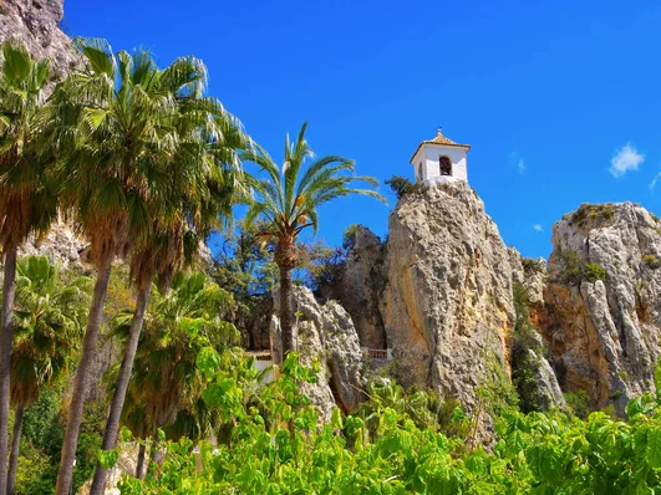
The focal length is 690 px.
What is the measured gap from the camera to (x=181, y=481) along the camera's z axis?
621cm

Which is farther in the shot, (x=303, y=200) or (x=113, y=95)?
(x=303, y=200)

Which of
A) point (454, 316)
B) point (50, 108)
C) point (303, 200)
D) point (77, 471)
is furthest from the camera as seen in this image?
point (454, 316)

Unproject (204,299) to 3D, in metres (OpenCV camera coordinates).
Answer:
(-3.54, 1.46, 19.59)

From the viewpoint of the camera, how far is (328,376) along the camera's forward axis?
1269 inches

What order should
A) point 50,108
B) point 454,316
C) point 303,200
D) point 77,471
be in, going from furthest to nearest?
point 454,316
point 77,471
point 303,200
point 50,108

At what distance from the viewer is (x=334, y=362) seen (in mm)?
33691

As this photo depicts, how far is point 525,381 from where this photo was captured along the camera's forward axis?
36107 millimetres

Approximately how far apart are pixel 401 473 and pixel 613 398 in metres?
36.9

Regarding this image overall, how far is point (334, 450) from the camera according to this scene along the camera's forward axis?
6223 millimetres

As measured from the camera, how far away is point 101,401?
108ft

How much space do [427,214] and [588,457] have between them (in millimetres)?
34998

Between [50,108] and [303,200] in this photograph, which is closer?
[50,108]

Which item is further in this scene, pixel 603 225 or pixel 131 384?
pixel 603 225

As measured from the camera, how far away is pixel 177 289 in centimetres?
1966

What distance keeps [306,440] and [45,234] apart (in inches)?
413

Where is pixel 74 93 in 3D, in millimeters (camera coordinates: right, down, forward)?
(-4726, -2834, 12859)

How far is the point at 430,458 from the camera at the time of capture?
5087mm

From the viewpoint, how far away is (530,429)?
5550 mm

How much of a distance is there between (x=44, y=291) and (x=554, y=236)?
39327mm

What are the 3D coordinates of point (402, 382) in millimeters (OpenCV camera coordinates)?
(3605, 6740, 34464)

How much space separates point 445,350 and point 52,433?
61.3 feet

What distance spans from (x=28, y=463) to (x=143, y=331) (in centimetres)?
1228
